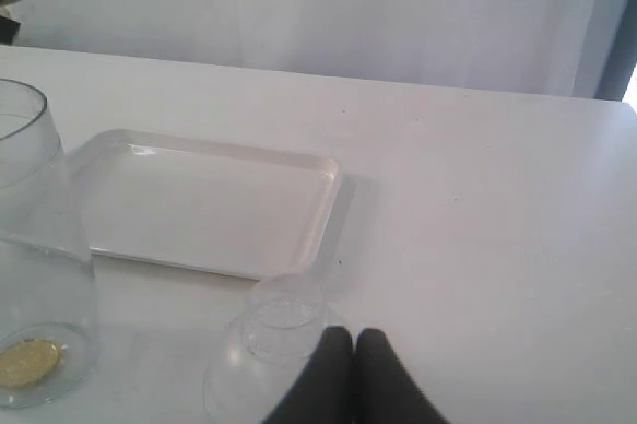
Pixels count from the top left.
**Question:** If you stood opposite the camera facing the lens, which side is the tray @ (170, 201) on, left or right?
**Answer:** Right.

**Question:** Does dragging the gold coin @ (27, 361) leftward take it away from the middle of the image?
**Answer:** Yes.

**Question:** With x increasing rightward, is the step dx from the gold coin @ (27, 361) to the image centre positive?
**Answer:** Yes.

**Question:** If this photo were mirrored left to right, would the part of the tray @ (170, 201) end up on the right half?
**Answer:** Yes.

